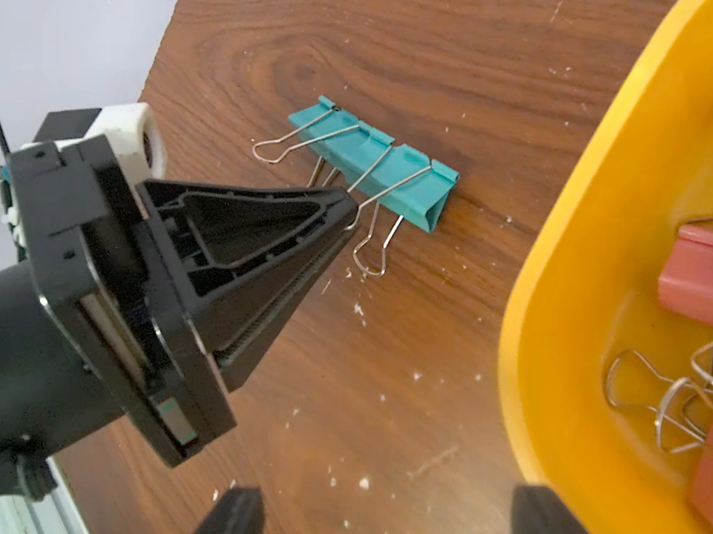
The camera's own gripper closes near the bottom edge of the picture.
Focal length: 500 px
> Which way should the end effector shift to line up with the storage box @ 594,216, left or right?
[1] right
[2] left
[1]
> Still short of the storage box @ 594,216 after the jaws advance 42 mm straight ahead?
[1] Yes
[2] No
[1]
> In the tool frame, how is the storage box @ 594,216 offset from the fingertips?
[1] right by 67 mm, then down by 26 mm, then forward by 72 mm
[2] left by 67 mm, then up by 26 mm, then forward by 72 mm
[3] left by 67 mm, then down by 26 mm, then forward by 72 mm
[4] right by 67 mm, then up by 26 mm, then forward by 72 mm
[4]
